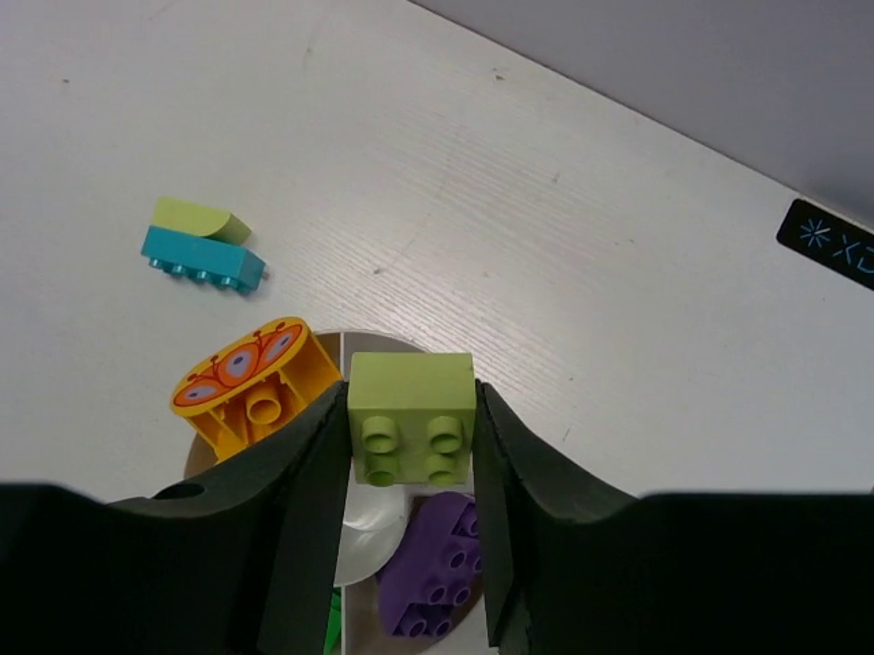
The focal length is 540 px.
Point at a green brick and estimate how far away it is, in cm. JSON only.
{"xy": [411, 403], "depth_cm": 13.0}
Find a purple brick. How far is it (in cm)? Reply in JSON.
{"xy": [426, 579], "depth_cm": 20.9}
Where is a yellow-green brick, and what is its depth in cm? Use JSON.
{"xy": [178, 214], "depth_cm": 32.4}
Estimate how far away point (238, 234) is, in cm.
33.9
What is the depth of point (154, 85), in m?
0.372
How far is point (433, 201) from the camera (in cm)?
35.1
